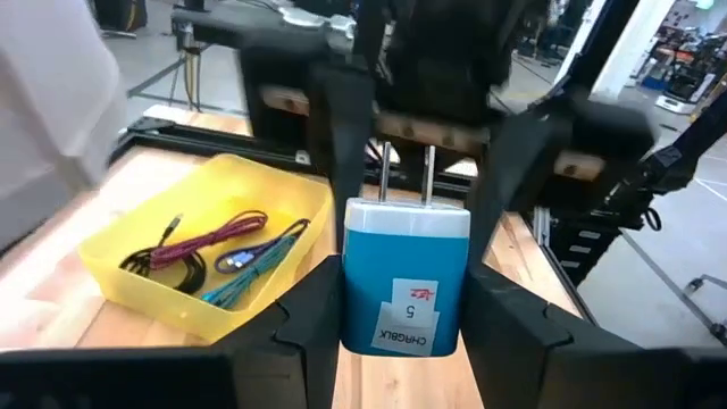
**Question:** What's the distance from my viewpoint to the spot at pixel column 103, row 144 in centimeters?
**Answer:** 14.6

**Question:** Which is the far one, the spot at pixel column 448, row 102 or the spot at pixel column 275, row 178?
**Answer:** spot at pixel column 275, row 178

**Question:** Would the spot at pixel column 373, row 300 be farther from the viewpoint than the spot at pixel column 350, row 124? Yes or no?
**Answer:** No.

